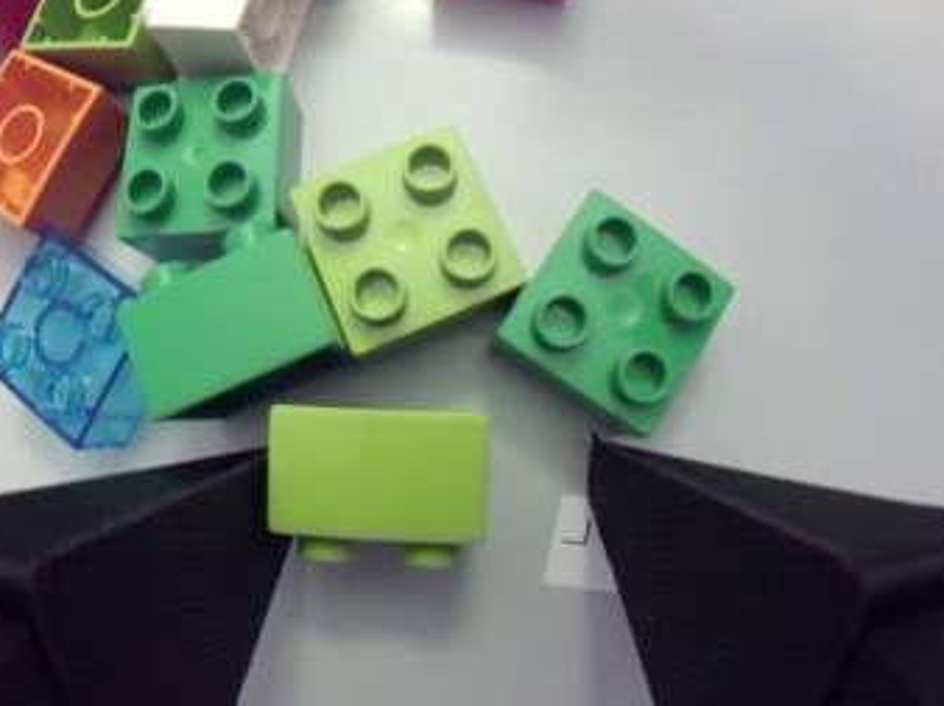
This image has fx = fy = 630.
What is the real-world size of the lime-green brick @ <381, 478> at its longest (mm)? 30mm.
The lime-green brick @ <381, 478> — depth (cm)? 8.3cm.
